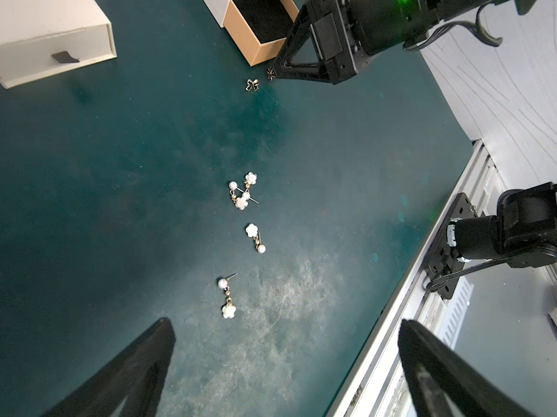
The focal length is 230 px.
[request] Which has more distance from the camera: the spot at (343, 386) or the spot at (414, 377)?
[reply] The spot at (343, 386) is further away.
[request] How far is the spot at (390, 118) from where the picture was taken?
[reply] About 15.1 in.
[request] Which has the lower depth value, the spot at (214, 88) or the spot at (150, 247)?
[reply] The spot at (150, 247), it seems.
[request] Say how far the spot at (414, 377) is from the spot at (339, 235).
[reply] The distance is about 8.0 in.
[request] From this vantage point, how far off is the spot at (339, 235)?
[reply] Maybe 11.2 in.
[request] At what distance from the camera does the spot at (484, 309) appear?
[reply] Around 16.1 in.
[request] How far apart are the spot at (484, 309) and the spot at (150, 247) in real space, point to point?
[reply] 21.4 in or so.
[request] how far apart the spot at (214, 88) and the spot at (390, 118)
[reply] About 11.5 in, straight-line.
